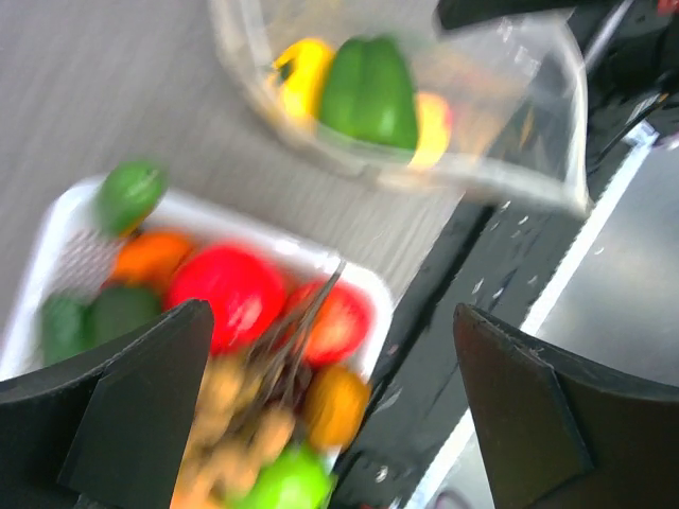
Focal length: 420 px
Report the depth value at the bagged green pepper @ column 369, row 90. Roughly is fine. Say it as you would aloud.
Two hundred ninety-three millimetres
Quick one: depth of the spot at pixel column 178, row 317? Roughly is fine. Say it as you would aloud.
One hundred twenty-one millimetres
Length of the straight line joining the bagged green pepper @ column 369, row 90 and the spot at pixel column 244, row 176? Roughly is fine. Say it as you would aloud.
One hundred sixty-five millimetres
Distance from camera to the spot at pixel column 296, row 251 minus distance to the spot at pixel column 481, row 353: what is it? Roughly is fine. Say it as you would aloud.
Two hundred one millimetres
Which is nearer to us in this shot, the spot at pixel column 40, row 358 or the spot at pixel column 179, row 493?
The spot at pixel column 179, row 493
